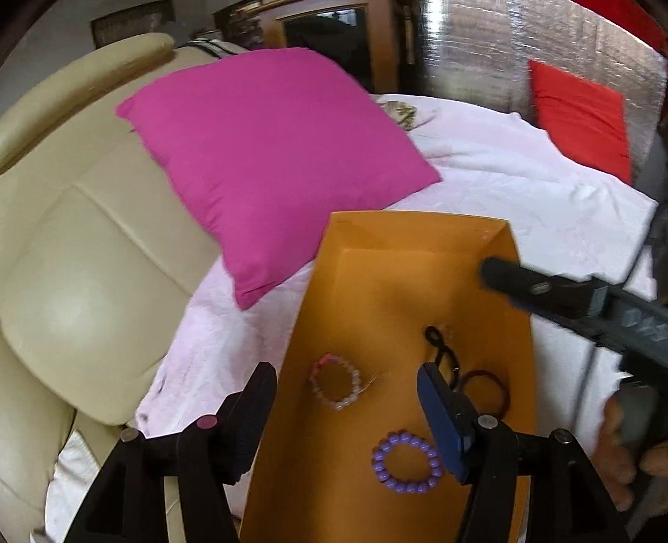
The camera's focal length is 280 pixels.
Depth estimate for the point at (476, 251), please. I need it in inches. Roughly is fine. It's roughly 12 inches from the lens.
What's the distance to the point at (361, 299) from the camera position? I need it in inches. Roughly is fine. Close to 12 inches.
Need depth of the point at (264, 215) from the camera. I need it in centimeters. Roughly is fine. It's roughly 29 centimeters from the lens.
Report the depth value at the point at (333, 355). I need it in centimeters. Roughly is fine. Around 26 centimeters.
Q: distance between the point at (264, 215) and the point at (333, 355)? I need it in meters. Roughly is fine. They're about 0.16 meters apart.
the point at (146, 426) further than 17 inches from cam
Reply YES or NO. NO
